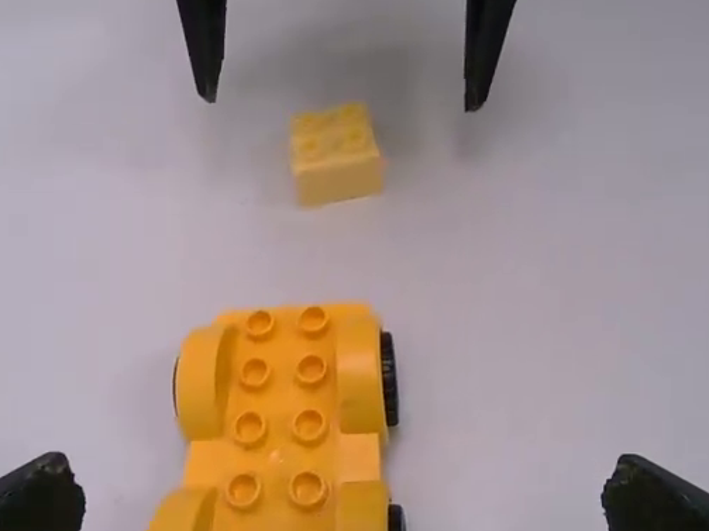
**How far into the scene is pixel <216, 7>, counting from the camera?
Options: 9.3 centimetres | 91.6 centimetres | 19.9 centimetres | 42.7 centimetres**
19.9 centimetres

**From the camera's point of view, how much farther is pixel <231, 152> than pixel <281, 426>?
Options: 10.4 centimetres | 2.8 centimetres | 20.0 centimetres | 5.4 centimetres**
10.4 centimetres

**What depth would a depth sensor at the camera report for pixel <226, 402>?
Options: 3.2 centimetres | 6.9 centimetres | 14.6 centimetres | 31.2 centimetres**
14.6 centimetres

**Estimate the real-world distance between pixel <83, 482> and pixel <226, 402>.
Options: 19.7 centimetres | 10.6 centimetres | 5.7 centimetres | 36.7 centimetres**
5.7 centimetres

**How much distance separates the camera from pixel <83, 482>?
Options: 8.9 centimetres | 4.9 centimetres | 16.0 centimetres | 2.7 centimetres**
16.0 centimetres

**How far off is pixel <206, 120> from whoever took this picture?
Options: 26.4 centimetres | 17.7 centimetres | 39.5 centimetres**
26.4 centimetres

